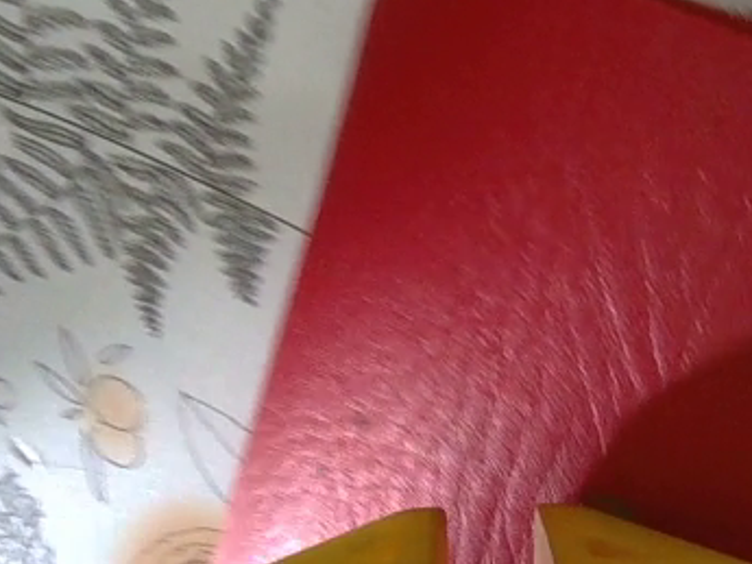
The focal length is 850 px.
How much distance separates the camera from the red wallet seen at 657,258?

10.8 centimetres

Based on this wrist cam shot, is the red wallet seen at 657,258 left of where the TCP is now? Reply YES or NO.

NO

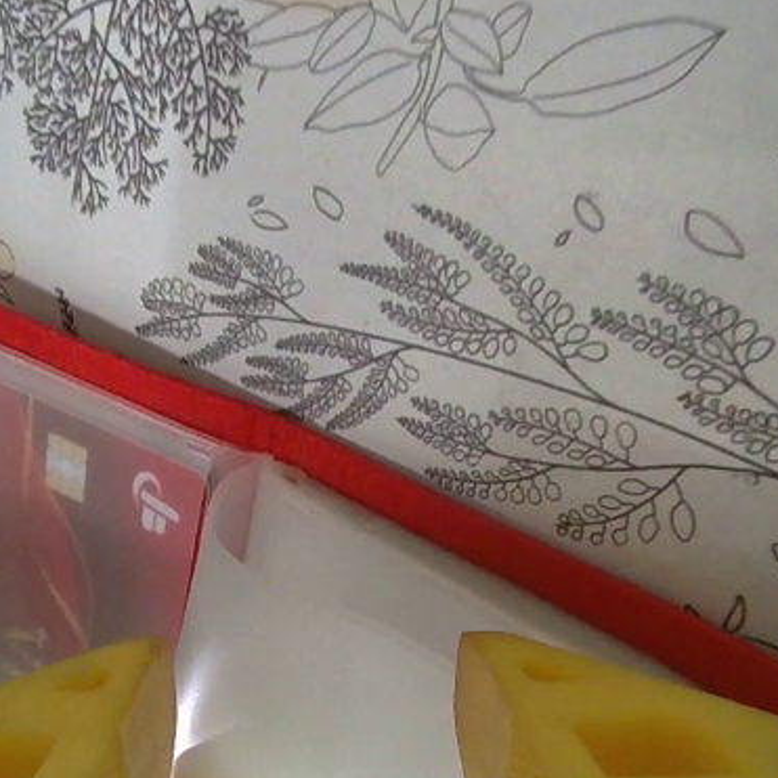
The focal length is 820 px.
How much distance separates the camera from the red VIP credit card seen at 70,521?

13.9 centimetres

Based on this wrist cam shot, is the red VIP credit card seen at 70,521 left of where the TCP is now? Reply YES or NO.

YES

